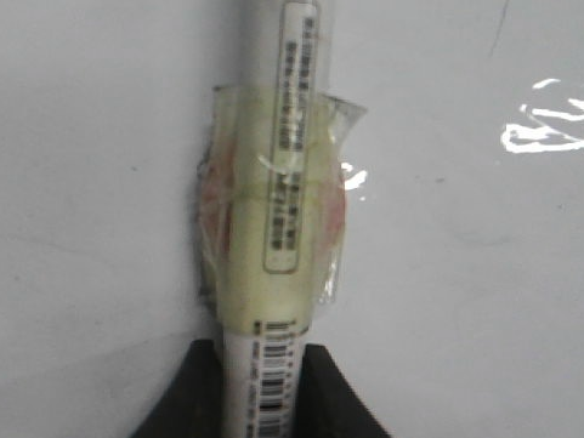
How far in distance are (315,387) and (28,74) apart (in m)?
0.08

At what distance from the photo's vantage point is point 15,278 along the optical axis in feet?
0.37

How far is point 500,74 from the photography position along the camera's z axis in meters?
0.13

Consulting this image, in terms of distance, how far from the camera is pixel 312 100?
0.10 metres

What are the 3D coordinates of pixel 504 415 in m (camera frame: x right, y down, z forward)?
(0.047, 0.044, 0.138)

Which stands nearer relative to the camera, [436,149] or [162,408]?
[162,408]

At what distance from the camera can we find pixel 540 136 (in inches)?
5.29

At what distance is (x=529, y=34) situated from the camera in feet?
0.43

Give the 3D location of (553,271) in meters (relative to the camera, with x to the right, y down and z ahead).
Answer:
(0.058, 0.012, 0.137)

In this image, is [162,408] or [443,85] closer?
[162,408]

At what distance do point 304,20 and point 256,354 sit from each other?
0.06 m

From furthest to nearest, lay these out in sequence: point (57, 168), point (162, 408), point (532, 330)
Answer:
1. point (532, 330)
2. point (57, 168)
3. point (162, 408)

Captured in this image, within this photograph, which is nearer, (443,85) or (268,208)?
(268,208)

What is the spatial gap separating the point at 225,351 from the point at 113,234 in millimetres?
34

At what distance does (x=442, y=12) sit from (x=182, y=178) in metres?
0.06

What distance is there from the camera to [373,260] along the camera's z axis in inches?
5.09

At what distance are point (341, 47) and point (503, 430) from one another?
91mm

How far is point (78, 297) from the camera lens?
0.12 metres

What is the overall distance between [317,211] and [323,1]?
0.110 feet

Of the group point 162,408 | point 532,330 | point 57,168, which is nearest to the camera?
point 162,408

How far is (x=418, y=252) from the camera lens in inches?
5.16

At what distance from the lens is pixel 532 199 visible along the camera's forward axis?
135 millimetres

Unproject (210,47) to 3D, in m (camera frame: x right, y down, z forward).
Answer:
(-0.016, -0.034, 0.118)
